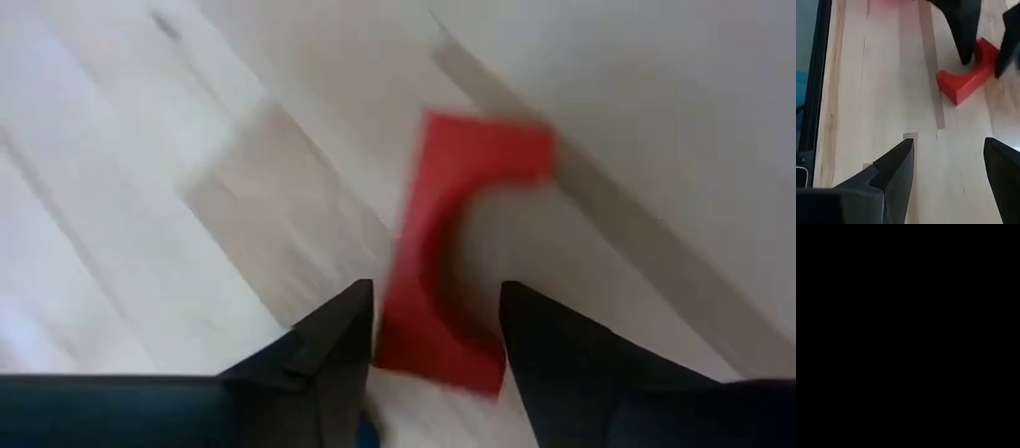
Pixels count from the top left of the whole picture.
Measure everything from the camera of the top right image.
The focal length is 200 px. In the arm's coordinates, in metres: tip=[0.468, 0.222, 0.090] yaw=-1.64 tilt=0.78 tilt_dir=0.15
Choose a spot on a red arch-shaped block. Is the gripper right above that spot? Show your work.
Red arch-shaped block: at (969, 77)
Spot straight below the gripper: (960, 168)
Offset right in the image ≈ 0.015 m
Offset up in the image ≈ 0.076 m
Image right, in the arm's axes = (cos(yaw), sin(yaw)) = (cos(-1.64), sin(-1.64)) = (-0.069, -0.998)
Image up, in the arm's axes = (-sin(yaw), cos(yaw)) = (0.998, -0.069)
Move = offset right · image right + offset up · image up = 0.015 · (-0.069, -0.998) + 0.076 · (0.998, -0.069) = (0.075, -0.020) m
Target = tip + move = (0.468, 0.222) + (0.075, -0.020) = (0.543, 0.202) m
Length of the move = √(0.075² + (-0.020)²) = 0.078 m
Lined up (within 0.02 m)? 0.078 ≥ 0.02, so no
